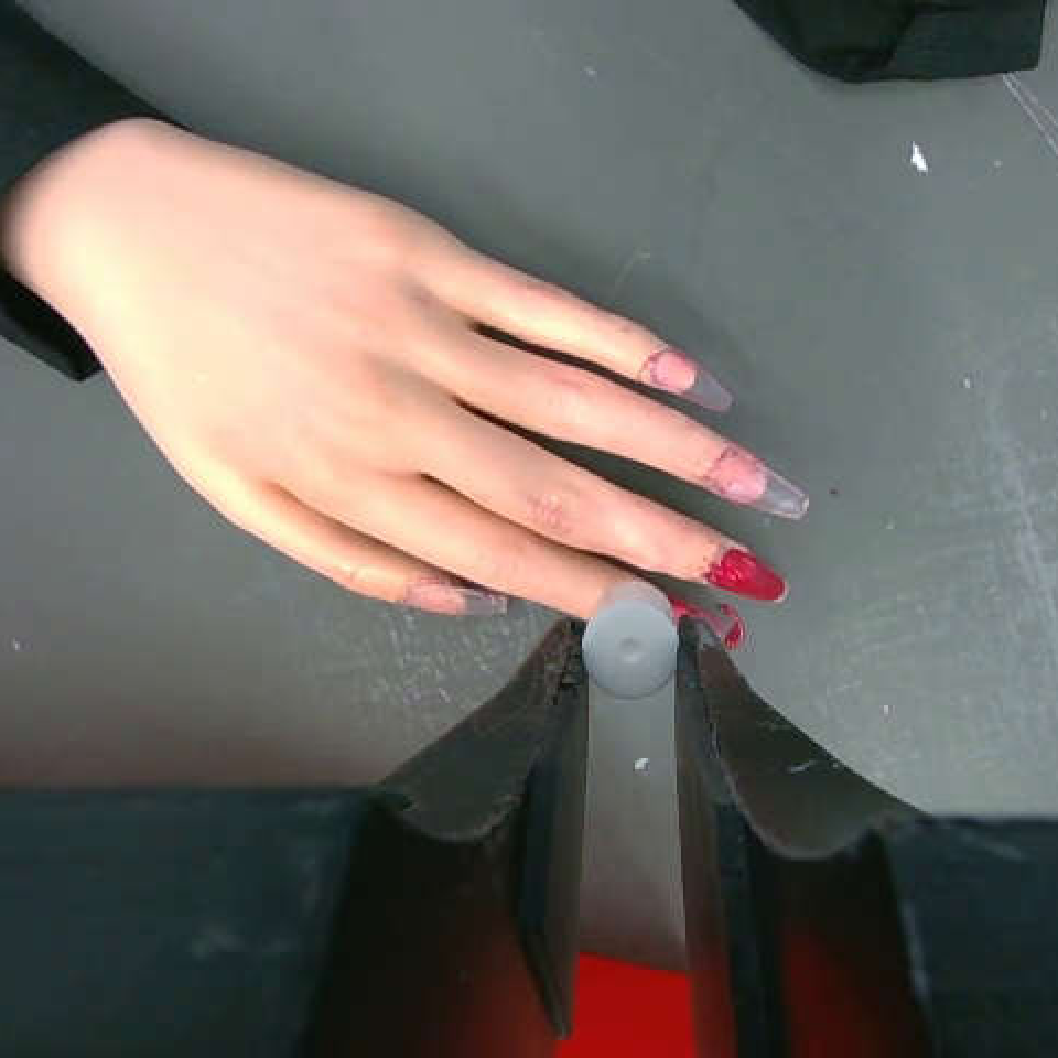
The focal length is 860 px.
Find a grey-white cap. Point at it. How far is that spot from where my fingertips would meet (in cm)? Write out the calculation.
Where the fingertips would meet: pixel (631, 641), depth ≈ 14.9 cm
Grey-white cap: pixel (629, 631), depth ≈ 12.5 cm
Forward = object depth − fingertip depth = 12.5 − 14.9 = -2.4 cm
Right of the fingertips ≈ -0.1 cm
Down from the fingertips ≈ -0.4 cm
Distance = √(forward² + right² + down²) = √((-2.4)² + (-0.1)² + (-0.4)²) = 2.4 cm
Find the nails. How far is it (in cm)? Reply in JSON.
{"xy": [743, 576], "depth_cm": 20.3}
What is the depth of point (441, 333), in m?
0.183
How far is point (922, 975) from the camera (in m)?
0.030
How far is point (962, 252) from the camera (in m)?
0.195
